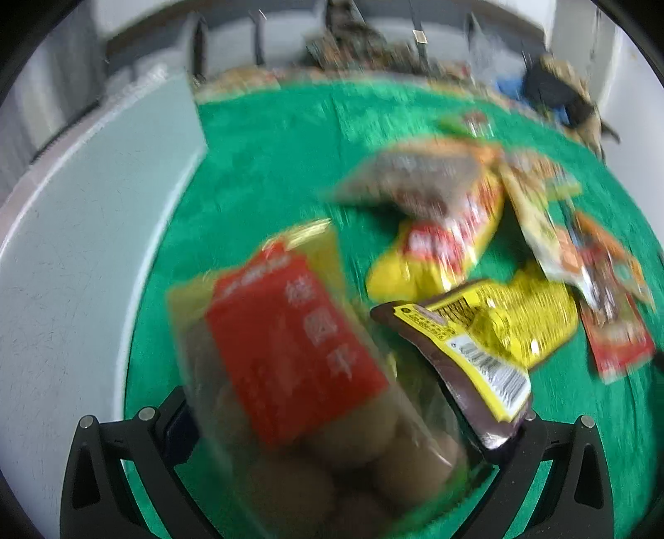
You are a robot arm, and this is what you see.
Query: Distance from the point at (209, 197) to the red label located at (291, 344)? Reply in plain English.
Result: Around 164 mm, point to point.
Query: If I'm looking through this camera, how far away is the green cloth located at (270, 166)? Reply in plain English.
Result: 193 mm from the camera.
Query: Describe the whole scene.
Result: A wrist or hand-held camera looks over a green surface scattered with colourful plastic packets. A clear bag of round brownish items with a red label is at the front, near the black gripper fingers. A pale panel stands on the left, and more clutter sits in the background.
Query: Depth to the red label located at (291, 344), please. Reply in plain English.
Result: It's 65 mm away.
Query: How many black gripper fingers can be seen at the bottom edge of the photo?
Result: Two black gripper fingers can be seen.
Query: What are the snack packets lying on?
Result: The packets are lying on a green cloth.
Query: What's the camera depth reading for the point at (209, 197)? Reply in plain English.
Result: The depth is 175 mm.
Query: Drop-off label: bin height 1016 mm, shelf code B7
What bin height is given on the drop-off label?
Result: 1016 mm
